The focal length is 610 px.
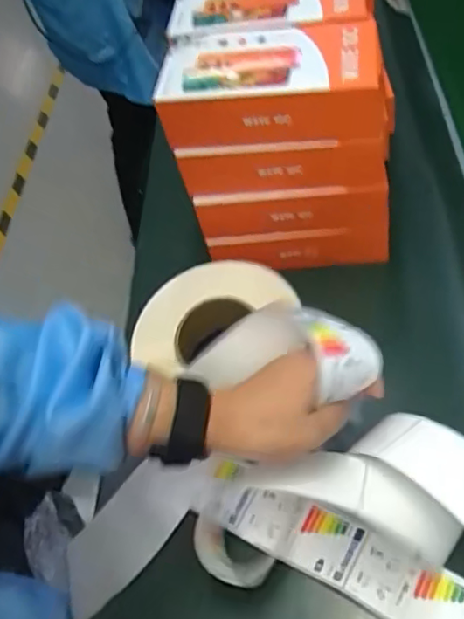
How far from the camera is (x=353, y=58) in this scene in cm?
49.4

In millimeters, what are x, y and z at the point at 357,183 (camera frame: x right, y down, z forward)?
(117, -118, 546)

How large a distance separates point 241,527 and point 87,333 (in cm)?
24.0

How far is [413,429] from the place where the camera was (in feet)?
1.423

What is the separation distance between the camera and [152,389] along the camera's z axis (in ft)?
1.305

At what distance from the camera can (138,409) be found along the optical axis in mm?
392

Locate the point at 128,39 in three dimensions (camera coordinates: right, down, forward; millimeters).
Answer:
(-196, -514, 1131)

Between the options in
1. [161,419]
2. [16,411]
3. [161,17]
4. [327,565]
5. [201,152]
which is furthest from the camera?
[161,17]

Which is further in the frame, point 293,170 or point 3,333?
point 293,170

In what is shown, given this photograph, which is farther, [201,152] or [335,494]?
[201,152]

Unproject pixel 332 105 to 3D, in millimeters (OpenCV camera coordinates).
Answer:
(82, -168, 477)

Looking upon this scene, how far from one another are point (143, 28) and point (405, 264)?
2.417 feet

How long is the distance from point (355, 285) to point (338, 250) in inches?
5.26

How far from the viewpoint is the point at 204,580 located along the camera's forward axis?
1.654ft

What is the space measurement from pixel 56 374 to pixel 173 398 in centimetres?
8.0

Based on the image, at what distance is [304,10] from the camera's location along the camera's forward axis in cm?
52.2

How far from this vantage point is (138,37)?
1.124 m

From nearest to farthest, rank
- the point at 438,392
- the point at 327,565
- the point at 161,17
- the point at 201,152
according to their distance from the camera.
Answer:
1. the point at 327,565
2. the point at 201,152
3. the point at 438,392
4. the point at 161,17

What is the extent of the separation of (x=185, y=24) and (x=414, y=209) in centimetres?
33.7

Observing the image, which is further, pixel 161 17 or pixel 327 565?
pixel 161 17

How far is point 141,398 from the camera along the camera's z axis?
39.3cm

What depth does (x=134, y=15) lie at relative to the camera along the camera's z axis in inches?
43.65
